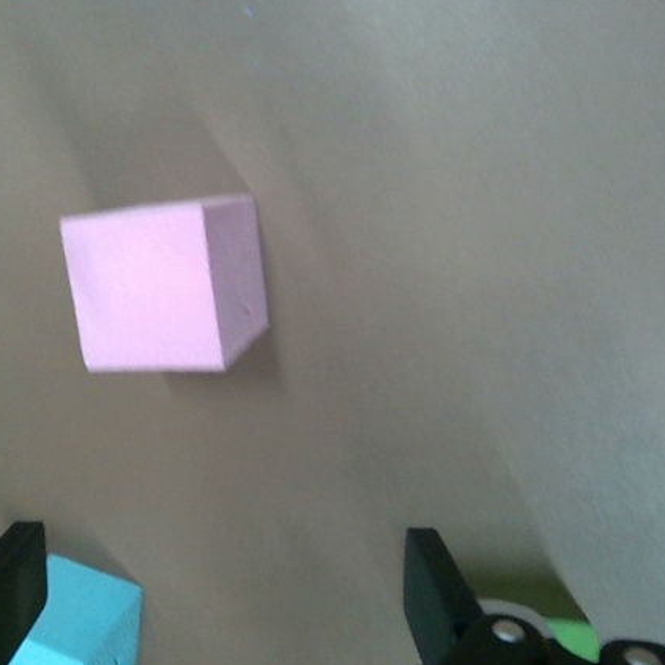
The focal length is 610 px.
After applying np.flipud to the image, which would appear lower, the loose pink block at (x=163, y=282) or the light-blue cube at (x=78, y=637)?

the loose pink block

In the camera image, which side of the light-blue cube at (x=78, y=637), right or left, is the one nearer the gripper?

right

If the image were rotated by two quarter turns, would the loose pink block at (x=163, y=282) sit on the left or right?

right

